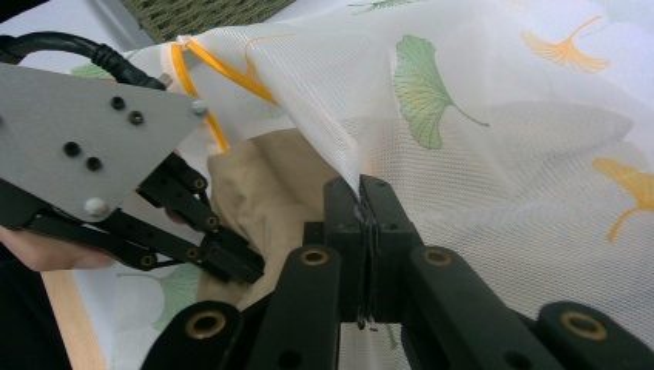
the bag @ (500,154) camera range	23.7 cm
the point at (232,198) vs the point at (94,239) nearer	the point at (94,239)
closer one (the point at (148,339), the point at (93,207))	the point at (93,207)
depth to the point at (520,148)	23.8 cm
the point at (20,327) or the point at (640,211) farther away	the point at (20,327)
